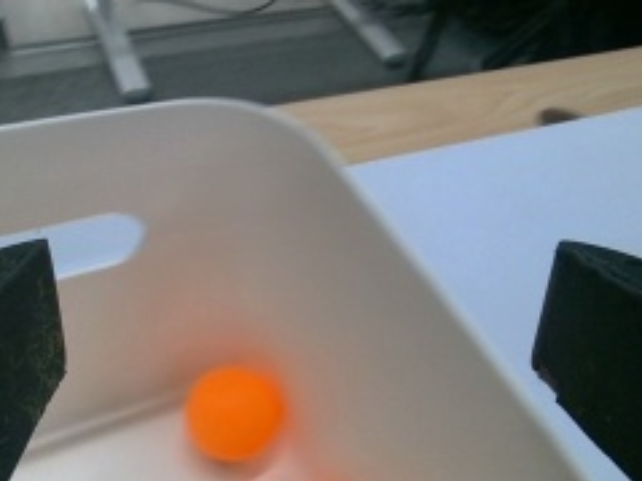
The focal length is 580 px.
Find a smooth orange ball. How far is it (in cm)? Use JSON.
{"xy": [232, 409], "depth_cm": 24.3}
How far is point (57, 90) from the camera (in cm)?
150.7
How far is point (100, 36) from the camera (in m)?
1.61
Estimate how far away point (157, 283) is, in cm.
22.2
